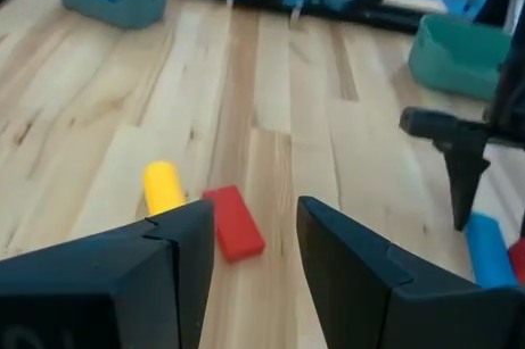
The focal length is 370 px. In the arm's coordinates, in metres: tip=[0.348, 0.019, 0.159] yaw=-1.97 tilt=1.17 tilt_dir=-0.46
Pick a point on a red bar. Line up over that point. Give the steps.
Red bar: at (234, 223)
Where the gripper would land: below the picture
Error right in the picture ≈ 0.019 m
Error up in the picture ≈ 0.105 m
Picture right, in the arm's axes = (cos(yaw), sin(yaw)) = (cos(-1.97), sin(-1.97)) = (-0.389, -0.921)
Picture up, in the arm's axes = (-sin(yaw), cos(yaw)) = (0.921, -0.389)
Move = error right × picture right + error up × picture up = 0.019 × (-0.389, -0.921) + 0.105 × (0.921, -0.389) = (0.089, -0.058) m
Goal = tip + move = (0.348, 0.019) + (0.089, -0.058) = (0.437, -0.039) m
Length of the move = √(0.089² + (-0.058)²) = 0.106 m
Lined up already (within 0.02 m)? 0.106 ≥ 0.02, so no
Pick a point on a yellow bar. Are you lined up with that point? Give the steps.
Yellow bar: at (162, 185)
Where the gripper would land: below the picture
Error right in the picture ≈ -0.039 m
Error up in the picture ≈ 0.125 m
Picture right, in the arm's axes = (cos(yaw), sin(yaw)) = (cos(-1.97), sin(-1.97)) = (-0.389, -0.921)
Picture up, in the arm's axes = (-sin(yaw), cos(yaw)) = (0.921, -0.389)
Move = error right × picture right + error up × picture up = -0.039 × (-0.389, -0.921) + 0.125 × (0.921, -0.389) = (0.130, -0.013) m
Goal = tip + move = (0.348, 0.019) + (0.130, -0.013) = (0.478, 0.006) m
Length of the move = √(0.130² + (-0.013)²) = 0.131 m
Lined up (within 0.02 m)? 0.131 ≥ 0.02, so no
